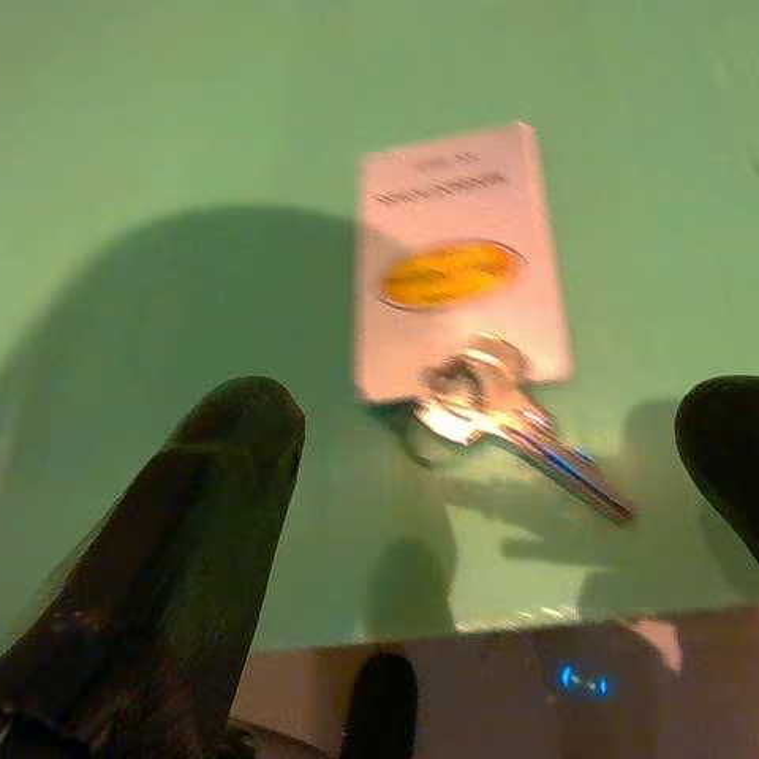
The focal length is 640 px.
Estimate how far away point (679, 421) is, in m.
0.108
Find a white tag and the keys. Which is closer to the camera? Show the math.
White tag: at (453, 255), depth ≈ 15.6 cm
Keys: at (503, 415), depth ≈ 13.3 cm
Comparison: 13.3 < 15.6
Closer to the camera: keys
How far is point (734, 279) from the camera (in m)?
0.139
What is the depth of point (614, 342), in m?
0.138
